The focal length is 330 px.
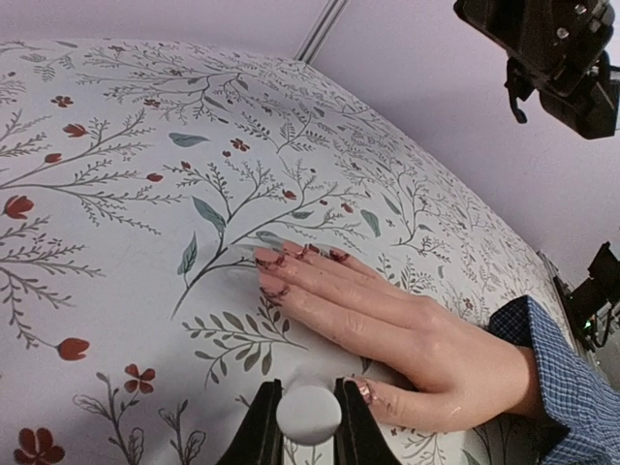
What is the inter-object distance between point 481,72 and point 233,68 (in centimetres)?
52.4

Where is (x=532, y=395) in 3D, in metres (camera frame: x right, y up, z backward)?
(0.136, -0.101, -0.150)

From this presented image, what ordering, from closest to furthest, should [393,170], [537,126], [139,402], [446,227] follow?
[139,402] < [446,227] < [393,170] < [537,126]

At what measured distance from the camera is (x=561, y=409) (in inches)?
5.55

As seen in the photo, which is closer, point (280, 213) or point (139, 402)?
point (139, 402)

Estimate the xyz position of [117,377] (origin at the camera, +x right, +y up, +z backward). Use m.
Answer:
(-0.065, -0.051, -0.093)

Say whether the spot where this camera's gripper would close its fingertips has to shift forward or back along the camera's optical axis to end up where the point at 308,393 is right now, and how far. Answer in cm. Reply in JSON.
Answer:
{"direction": "back", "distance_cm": 1.7}

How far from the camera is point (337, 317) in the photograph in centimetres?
13.8

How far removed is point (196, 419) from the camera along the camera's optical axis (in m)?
0.098

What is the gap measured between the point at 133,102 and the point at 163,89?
47mm

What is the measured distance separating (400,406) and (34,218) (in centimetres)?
18.3

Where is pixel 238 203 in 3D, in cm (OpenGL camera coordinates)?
(-4.2, 1.5, -19.8)

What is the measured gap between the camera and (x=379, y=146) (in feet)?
1.528

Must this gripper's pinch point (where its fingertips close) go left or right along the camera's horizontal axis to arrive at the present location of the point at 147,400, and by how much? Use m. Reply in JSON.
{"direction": "left", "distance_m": 0.055}

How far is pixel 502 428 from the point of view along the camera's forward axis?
167mm

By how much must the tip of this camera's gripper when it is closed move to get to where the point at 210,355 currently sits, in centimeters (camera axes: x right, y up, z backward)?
(-3.8, 0.2, -2.6)

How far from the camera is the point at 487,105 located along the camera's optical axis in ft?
1.995

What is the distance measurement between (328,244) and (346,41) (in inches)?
26.05

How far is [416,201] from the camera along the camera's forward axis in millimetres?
377

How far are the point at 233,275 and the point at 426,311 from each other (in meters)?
0.100

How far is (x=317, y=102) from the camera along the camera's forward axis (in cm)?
47.1

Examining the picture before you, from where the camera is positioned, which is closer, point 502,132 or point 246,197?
point 246,197

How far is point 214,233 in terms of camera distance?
0.169 m

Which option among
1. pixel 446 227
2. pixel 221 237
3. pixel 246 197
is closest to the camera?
pixel 221 237

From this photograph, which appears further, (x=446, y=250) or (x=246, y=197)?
(x=446, y=250)

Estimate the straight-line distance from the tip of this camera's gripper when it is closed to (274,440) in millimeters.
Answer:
33

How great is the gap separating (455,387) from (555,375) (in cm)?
8.9
